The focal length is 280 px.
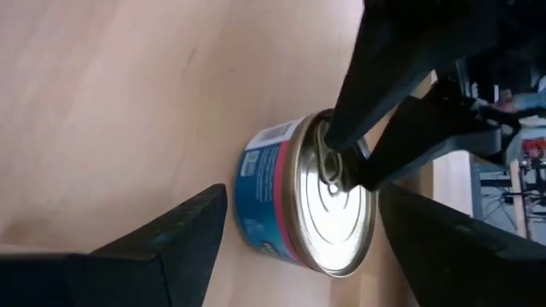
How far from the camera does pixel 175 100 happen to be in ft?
0.41

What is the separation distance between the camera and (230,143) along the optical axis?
0.478ft

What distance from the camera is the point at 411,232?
0.08 metres

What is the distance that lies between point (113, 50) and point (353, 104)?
0.11 m

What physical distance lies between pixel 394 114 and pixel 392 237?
116 millimetres

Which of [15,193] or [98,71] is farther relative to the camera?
[98,71]

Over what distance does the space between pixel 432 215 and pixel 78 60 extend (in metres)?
0.13

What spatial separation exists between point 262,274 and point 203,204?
84mm

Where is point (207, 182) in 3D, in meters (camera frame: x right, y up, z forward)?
(-0.031, -0.014, 0.133)

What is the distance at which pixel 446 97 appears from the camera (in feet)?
0.57

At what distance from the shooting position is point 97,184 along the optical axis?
0.326 feet

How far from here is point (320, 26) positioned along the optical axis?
0.23 meters

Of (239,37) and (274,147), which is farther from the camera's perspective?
(239,37)

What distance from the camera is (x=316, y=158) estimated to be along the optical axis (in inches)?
5.28

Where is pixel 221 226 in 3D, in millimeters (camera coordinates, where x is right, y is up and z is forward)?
(-18, -26, 100)

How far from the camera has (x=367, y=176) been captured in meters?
0.16

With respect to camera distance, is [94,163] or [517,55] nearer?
[94,163]

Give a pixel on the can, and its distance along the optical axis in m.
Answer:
[299, 200], 0.120 m
